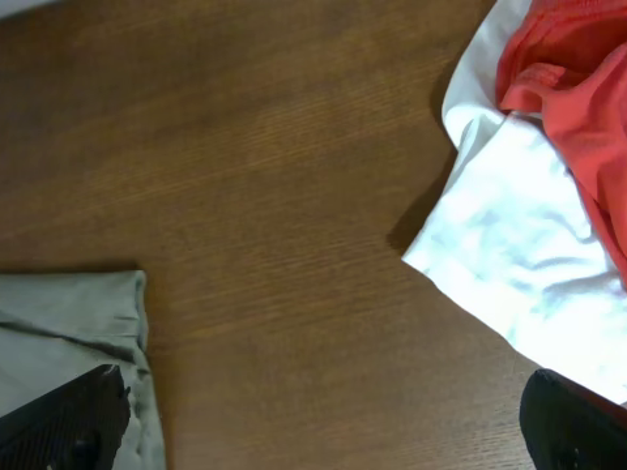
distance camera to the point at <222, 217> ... 0.271 m
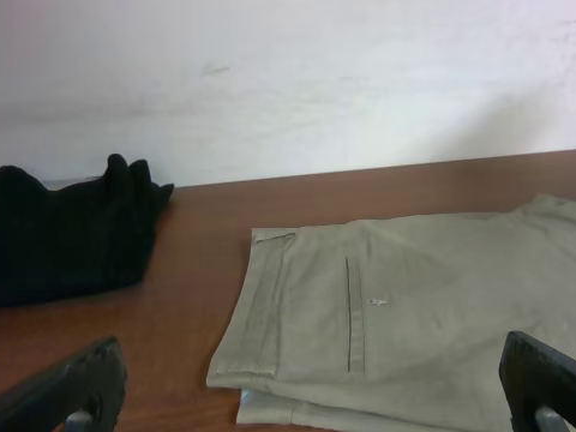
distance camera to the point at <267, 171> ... 0.632 m
